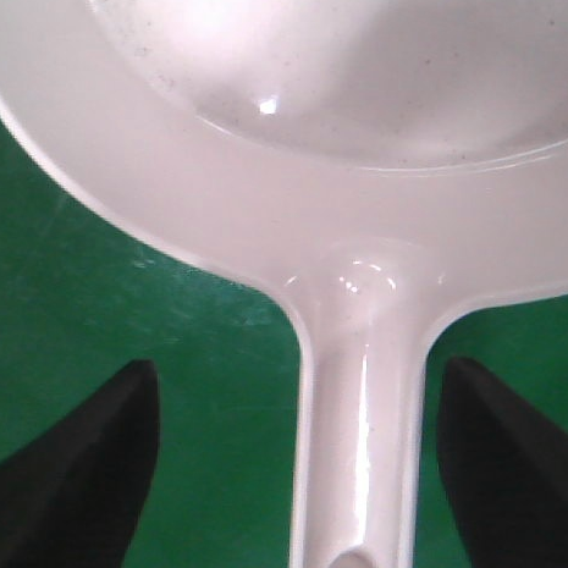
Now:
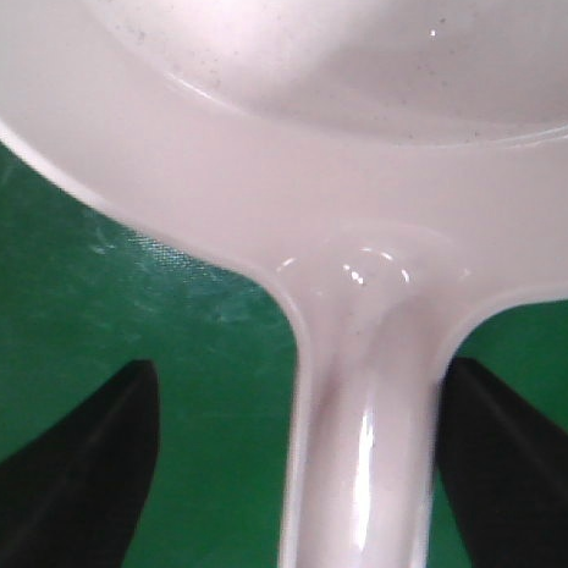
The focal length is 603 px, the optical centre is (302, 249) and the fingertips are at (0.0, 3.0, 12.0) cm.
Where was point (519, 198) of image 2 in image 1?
[496, 213]
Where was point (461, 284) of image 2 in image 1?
[439, 289]
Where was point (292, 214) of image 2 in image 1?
[299, 233]
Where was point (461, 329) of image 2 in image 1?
[436, 328]
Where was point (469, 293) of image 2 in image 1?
[446, 298]
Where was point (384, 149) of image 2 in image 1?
[382, 171]
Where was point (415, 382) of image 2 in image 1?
[400, 372]
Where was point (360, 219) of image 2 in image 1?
[357, 235]
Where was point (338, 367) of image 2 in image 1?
[336, 360]
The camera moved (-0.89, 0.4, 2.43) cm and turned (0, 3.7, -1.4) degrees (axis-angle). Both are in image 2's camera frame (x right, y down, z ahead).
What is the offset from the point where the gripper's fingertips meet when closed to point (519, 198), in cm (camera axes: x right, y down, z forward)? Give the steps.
Same point in image 1: (496, 213)
Lens distortion: small
Corrected for the turn = (496, 213) rotated by (0, -3.7, 1.4) degrees = (455, 218)
Parallax in x = 455 − 519 = -64 px
Pixels from centre = 455 − 302 = 153 px
Depth = (focal length × move right − pixels from centre × move ahead) / parallax = (603 × (-0.89) − 153 × 2.43) / (-64) = (-536.67 − 371.79) / (-64) = -908.46 / (-64) = 14.2 cm
Right of the camera = (x − centre x) × depth / focal length = (519 − 302) × 14.2 / 603 = 5.1 cm
Down from the camera = (y − centre y) × depth / focal length = (198 − 249) × 14.2 / 603 = -1.2 cm
From the fingertips = (right, down, depth) − fingertips = (5.1, -1.2, 14.2) − (0.0, 3.0, 12.0) = (5.1, -4.2, 2.2) cm
Between the fingers? no
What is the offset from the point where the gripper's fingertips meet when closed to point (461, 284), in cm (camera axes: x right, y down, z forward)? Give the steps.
Same point in image 1: (439, 289)
Lens distortion: small
Corrected for the turn = (439, 289) rotated by (0, -3.7, 1.4) degrees = (398, 291)
Parallax in x = 398 − 461 = -63 px
Pixels from centre = 398 − 302 = 96 px
Depth = (focal length × move right − pixels from centre × move ahead) / parallax = (603 × (-0.89) − 96 × 2.43) / (-63) = (-536.67 − 233.28) / (-63) = -769.95 / (-63) = 12.2 cm
Right of the camera = (x − centre x) × depth / focal length = (461 − 302) × 12.2 / 603 = 3.2 cm
Down from the camera = (y − centre y) × depth / focal length = (284 − 249) × 12.2 / 603 = 0.7 cm
From the fingertips = (right, down, depth) − fingertips = (3.2, 0.7, 12.2) − (0.0, 3.0, 12.0) = (3.2, -2.3, 0.2) cm
Between the fingers? no
